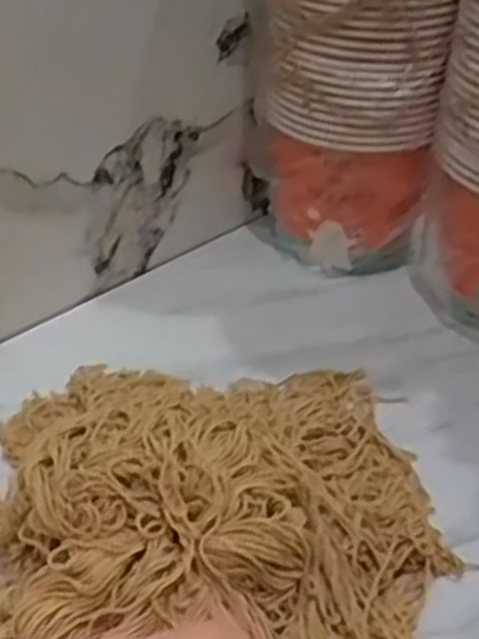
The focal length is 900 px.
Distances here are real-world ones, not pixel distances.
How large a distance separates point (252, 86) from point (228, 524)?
438 millimetres

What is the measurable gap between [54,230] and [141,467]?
282mm

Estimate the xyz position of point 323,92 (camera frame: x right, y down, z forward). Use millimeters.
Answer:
(67, -181, 707)

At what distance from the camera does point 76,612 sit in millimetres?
463

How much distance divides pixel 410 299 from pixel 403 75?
211 mm

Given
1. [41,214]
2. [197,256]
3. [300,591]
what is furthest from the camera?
[197,256]

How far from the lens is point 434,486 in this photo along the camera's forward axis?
0.603 m

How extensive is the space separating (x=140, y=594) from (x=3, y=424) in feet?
0.711

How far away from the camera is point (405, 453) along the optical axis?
2.054ft

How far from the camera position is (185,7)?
2.312 feet

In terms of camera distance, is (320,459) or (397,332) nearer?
(320,459)

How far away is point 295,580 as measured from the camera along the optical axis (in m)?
0.475

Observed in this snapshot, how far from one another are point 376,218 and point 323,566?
1.182ft

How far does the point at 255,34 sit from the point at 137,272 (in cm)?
23.3

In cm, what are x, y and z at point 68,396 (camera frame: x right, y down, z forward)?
(-12.2, 5.4, 64.7)

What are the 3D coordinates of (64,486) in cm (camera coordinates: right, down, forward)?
(-9.6, 9.1, 49.7)

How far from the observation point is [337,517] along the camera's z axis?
515 mm

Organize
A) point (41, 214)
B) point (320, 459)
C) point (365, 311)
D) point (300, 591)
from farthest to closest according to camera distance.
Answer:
point (365, 311), point (41, 214), point (320, 459), point (300, 591)

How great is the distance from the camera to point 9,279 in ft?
2.250

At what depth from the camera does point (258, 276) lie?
0.803 metres

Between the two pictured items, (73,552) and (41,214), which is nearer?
(73,552)

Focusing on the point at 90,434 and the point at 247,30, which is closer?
the point at 90,434

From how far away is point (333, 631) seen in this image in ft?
1.595
